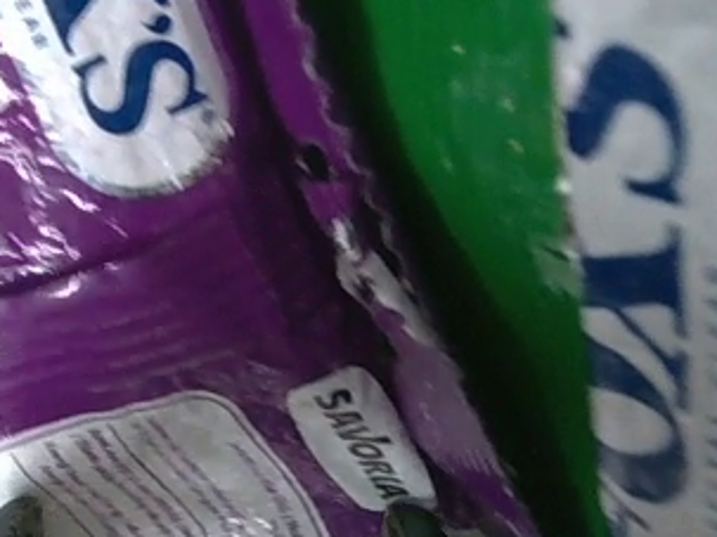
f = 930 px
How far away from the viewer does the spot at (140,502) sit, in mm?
approximately 89 millimeters
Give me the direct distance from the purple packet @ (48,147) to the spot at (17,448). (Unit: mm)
approximately 32 millimeters
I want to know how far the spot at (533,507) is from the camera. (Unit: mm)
approximately 82 millimeters
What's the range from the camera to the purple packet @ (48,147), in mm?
approximately 70 millimeters
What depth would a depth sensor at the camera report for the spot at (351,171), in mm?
approximately 70 millimeters
